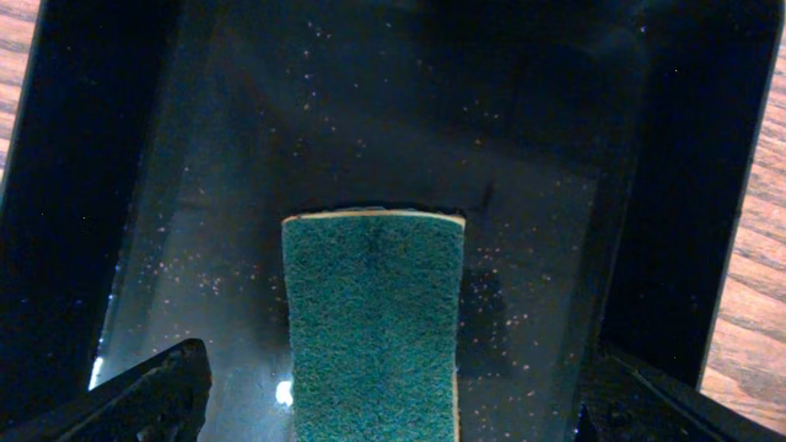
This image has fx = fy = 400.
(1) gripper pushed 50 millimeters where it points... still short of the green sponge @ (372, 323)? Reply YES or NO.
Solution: NO
